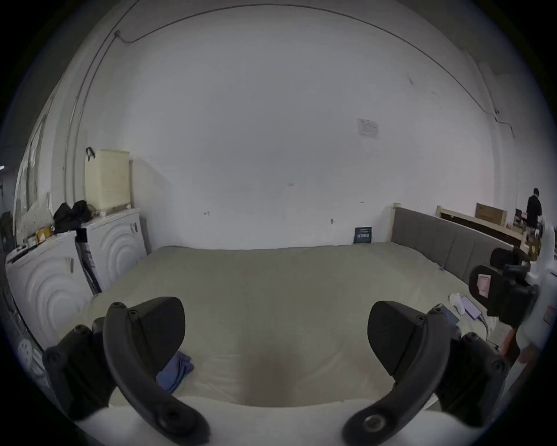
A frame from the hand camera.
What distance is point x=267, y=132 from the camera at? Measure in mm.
1076 mm
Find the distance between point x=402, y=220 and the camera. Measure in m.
1.102 m
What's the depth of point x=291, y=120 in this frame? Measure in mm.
1065 mm
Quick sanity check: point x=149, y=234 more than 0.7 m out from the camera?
yep
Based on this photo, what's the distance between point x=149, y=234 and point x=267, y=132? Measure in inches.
51.9 in
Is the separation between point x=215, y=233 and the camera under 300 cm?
yep
